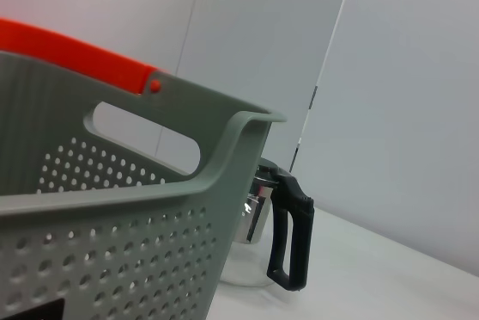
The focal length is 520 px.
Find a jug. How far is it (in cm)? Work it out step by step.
Location: (254, 264)
Edge pixels: (261, 286), (295, 178)
Span in the image = √((295 - 261)² + (286 - 178)²) = 113 px
Actual span ≈ 12.0 cm
Depth = focal length × actual span / span in the image = 520 × 12.0 / 113 = 55.2 cm
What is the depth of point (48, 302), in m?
0.191
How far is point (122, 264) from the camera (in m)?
0.221
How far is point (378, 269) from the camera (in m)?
0.706
